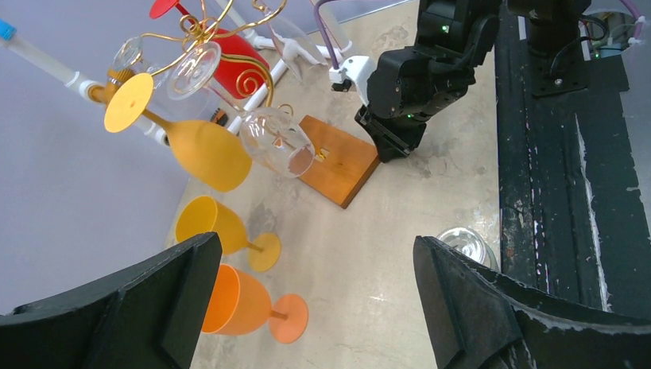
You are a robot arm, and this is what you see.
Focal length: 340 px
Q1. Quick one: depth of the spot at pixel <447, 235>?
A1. 0.374 m.

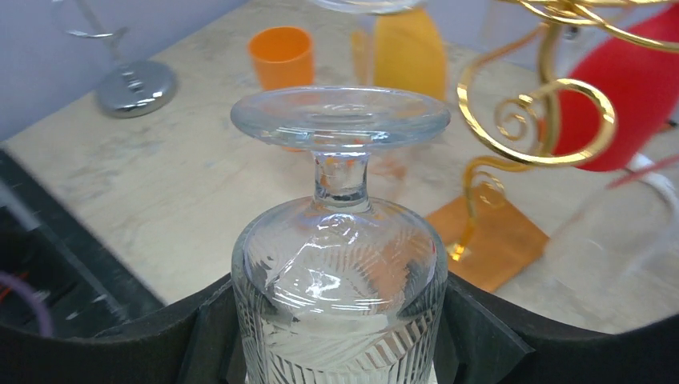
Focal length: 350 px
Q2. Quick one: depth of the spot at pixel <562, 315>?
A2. 0.394 m.

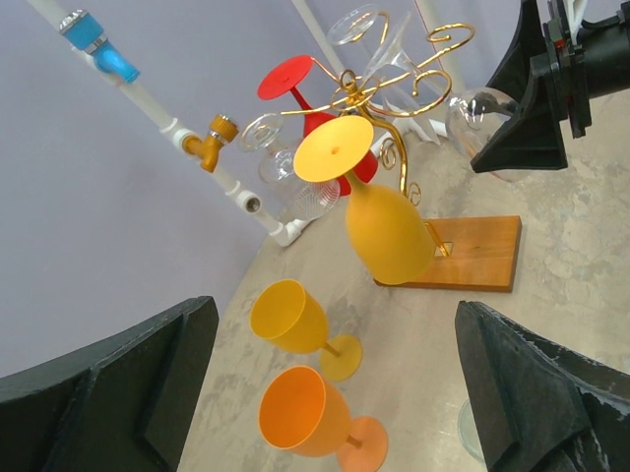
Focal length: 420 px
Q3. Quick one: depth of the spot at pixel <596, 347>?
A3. 0.454 m.

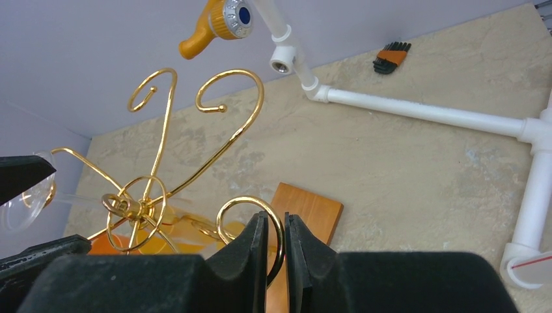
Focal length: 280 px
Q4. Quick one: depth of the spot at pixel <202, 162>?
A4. 0.637 m.

